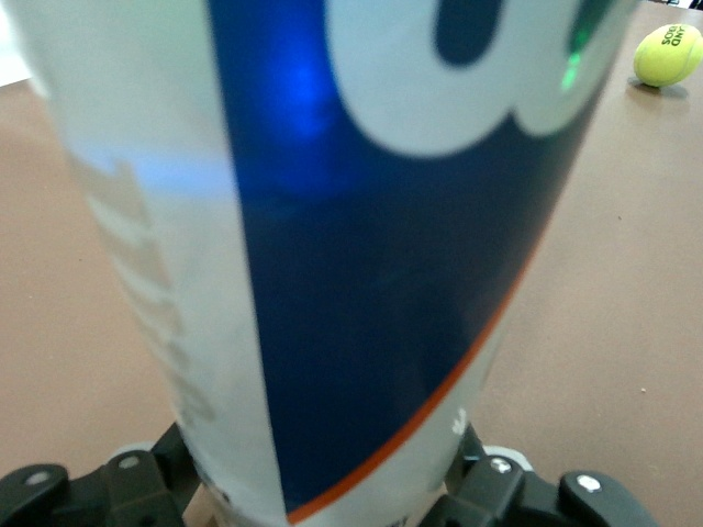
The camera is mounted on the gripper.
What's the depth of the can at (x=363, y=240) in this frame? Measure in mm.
about 83 mm
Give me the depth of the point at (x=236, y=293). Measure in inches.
about 3.4 in
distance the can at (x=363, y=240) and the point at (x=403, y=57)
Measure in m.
about 0.033 m
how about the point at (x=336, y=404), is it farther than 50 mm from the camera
yes
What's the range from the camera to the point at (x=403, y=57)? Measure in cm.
about 7.1 cm
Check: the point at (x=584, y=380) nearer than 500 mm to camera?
yes
